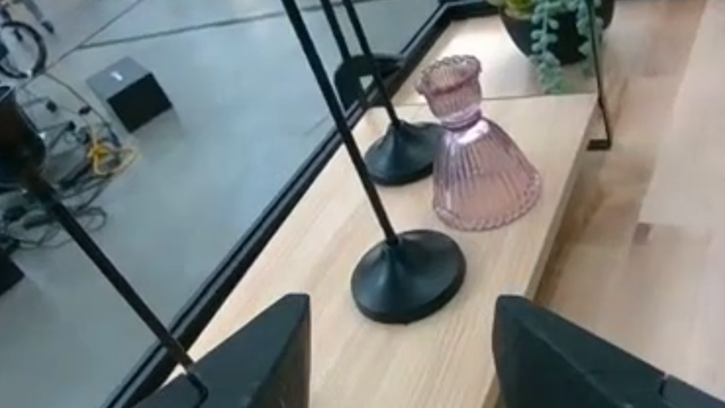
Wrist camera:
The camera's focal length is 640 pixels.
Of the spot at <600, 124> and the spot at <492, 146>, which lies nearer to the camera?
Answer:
The spot at <492, 146>.
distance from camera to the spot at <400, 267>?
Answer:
35.9 centimetres.
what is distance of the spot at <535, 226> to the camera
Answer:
37.2 centimetres.
